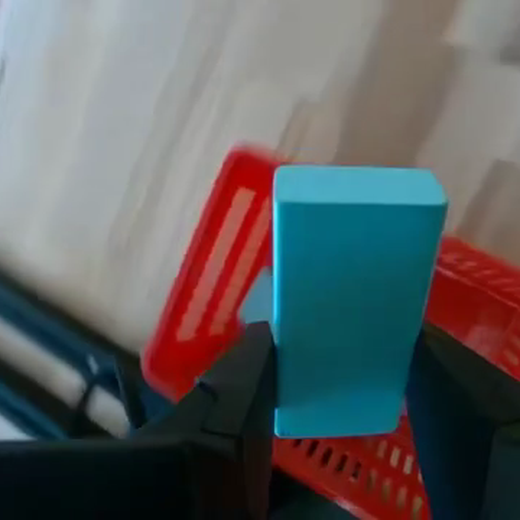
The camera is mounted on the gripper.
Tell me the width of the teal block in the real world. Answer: 29 mm
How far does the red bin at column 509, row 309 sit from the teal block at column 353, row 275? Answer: 157 mm
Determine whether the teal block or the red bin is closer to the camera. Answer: the teal block
